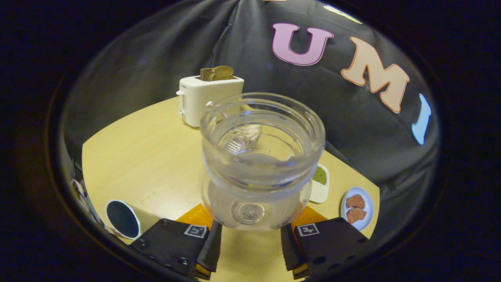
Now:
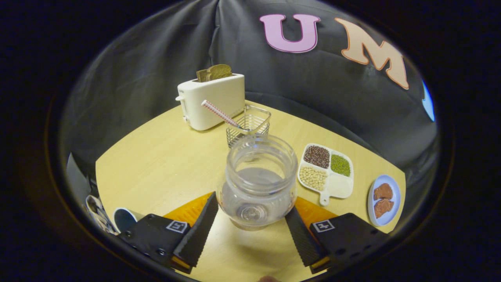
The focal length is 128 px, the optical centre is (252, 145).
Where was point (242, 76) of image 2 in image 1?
[242, 81]
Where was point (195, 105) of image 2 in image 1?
[194, 102]
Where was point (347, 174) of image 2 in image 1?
[324, 182]
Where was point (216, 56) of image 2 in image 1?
[219, 55]
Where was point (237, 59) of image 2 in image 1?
[238, 61]
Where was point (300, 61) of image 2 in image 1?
[299, 74]
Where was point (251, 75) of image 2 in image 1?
[247, 79]
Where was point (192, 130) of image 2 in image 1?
[186, 125]
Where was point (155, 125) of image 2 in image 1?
[148, 114]
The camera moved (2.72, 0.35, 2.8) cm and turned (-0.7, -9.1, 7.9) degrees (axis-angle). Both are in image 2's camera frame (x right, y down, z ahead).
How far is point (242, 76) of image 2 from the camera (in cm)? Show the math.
Match in image 1: (242, 81)
Lens distortion: too large to triangulate
Depth ~ 36.7 cm
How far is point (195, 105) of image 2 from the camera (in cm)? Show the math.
Match in image 1: (194, 102)
Lens distortion: too large to triangulate
Depth ~ 31.4 cm
